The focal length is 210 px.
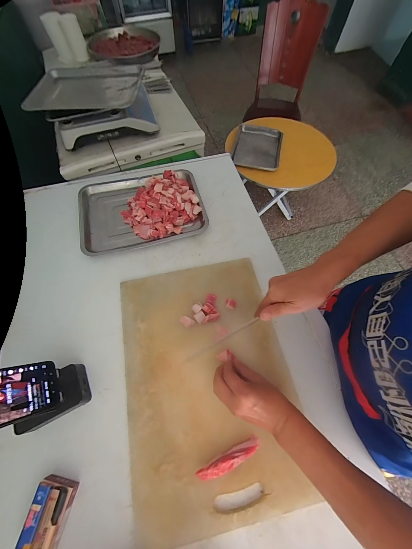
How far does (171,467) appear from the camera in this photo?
37.3 cm

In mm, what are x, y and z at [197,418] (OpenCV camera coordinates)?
(-16, 275, 405)

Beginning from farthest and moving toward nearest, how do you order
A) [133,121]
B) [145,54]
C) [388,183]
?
[388,183] → [145,54] → [133,121]

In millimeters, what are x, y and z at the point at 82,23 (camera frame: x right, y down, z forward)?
(-837, -1703, 1443)

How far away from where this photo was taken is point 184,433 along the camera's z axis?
0.395 meters

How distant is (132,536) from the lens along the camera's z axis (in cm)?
34.5

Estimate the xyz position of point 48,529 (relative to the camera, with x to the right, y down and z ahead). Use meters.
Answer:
(-0.241, 0.390, 0.326)

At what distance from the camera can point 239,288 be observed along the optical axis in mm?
510

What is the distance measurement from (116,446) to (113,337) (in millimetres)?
204

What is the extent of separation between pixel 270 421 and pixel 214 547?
214 millimetres

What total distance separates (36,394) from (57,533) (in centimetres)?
22.5

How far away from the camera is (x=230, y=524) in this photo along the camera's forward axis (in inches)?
13.55

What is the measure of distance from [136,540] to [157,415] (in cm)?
17.1

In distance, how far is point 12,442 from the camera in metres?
0.402

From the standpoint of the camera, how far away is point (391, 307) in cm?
29.7

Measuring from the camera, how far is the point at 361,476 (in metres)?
0.273

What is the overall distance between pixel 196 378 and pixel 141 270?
0.950ft

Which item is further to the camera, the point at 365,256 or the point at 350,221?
the point at 350,221

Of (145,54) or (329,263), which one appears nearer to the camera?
(329,263)

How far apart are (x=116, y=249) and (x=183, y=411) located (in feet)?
1.346

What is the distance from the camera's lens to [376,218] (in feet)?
1.083

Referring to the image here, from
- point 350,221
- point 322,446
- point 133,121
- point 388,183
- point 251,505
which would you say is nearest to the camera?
point 322,446

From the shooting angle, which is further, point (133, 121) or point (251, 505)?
point (133, 121)
